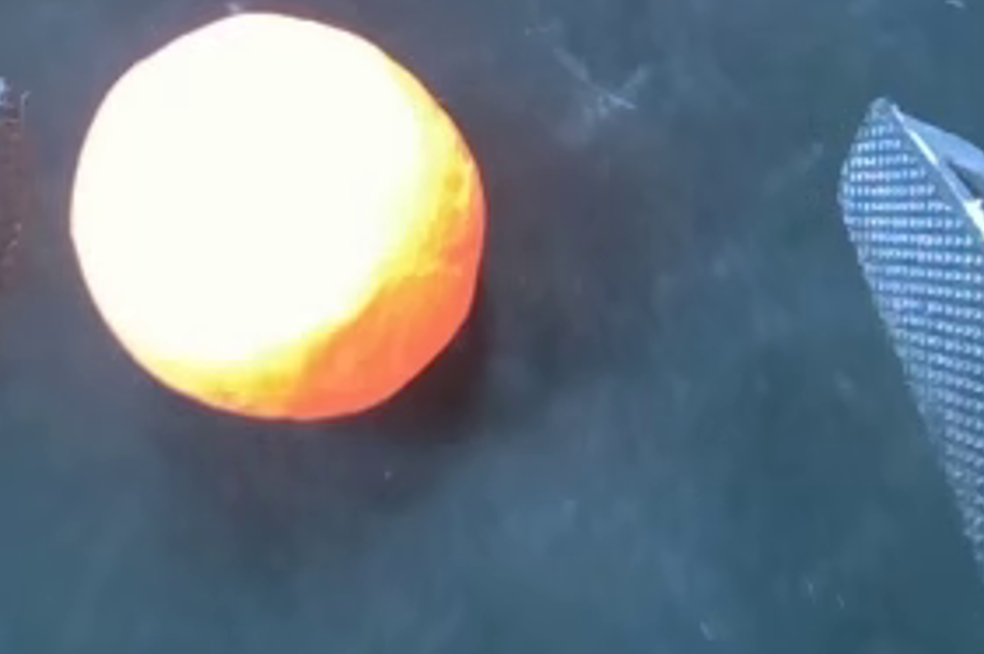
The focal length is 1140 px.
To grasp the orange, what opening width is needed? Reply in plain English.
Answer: Around 71 millimeters across.
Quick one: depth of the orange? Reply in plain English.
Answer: Around 180 millimeters.
